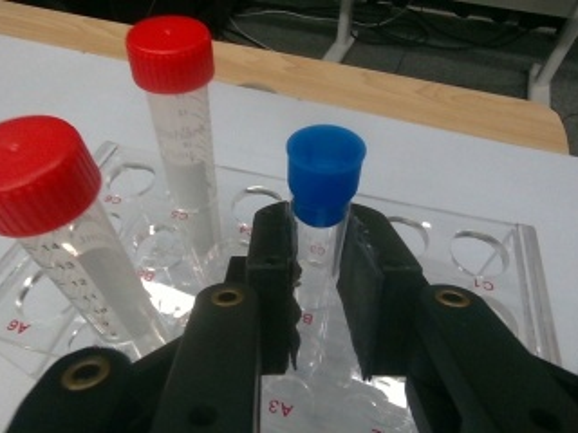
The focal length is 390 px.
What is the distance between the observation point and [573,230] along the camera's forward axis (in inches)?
8.73

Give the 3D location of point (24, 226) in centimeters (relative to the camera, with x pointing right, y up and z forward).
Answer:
(-4.4, -0.2, 6.4)

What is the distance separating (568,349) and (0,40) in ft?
1.570

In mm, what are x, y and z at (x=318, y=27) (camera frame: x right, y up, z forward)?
(133, 844, 1751)

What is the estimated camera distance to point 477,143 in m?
0.270

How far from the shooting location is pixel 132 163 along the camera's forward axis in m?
0.149

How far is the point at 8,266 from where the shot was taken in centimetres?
11.2

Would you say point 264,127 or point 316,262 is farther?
point 264,127

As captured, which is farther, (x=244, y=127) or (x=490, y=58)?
(x=490, y=58)

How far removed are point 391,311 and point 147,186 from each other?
10.2 cm

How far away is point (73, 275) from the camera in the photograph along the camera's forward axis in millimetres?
80

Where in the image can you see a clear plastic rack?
[481,262]

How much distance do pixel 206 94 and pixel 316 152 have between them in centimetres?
5.0

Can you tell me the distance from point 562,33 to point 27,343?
164.4 centimetres

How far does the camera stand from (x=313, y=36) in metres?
1.694

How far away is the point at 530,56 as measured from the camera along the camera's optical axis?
1616 millimetres

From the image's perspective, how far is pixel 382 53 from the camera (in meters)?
1.614

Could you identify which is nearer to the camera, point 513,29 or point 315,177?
point 315,177

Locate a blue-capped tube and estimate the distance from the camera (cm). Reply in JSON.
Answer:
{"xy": [326, 170], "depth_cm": 6.6}
